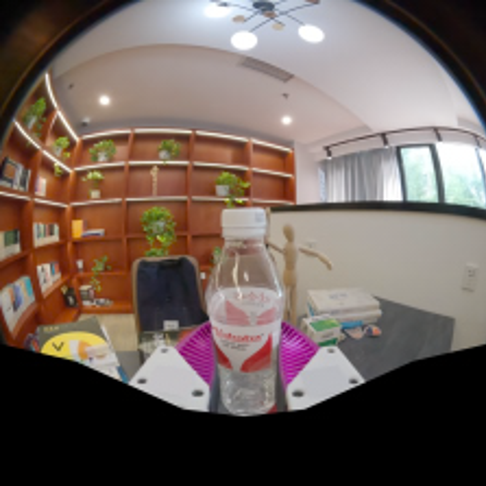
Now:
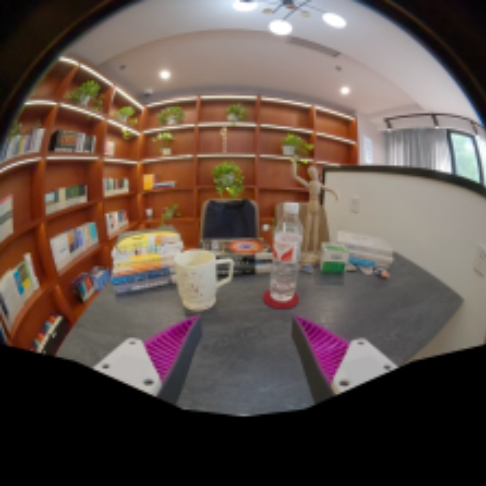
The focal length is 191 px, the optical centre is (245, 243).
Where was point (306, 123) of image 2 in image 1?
[240, 159]
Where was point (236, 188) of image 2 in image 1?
[167, 236]
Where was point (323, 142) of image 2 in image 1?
[258, 178]
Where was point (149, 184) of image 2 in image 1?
[78, 231]
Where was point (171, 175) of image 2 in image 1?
[99, 221]
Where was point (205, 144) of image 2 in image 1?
[135, 186]
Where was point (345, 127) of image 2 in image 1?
[281, 160]
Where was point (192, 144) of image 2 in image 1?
[122, 186]
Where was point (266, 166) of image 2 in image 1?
[199, 209]
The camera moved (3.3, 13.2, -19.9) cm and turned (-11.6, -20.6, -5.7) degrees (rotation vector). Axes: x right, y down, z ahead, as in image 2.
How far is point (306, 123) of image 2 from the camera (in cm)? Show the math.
Match in image 1: (240, 159)
Lens distortion: too large to triangulate
Depth: about 230.8 cm
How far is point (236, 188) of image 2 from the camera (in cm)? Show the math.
Match in image 1: (167, 236)
Lens distortion: small
Without the rotation = (167, 236) rotated by (11.6, 20.6, 5.7) degrees = (241, 194)
Shift in y = 194 - 188 = 6 px, too small to triangulate
Depth: about 228.7 cm
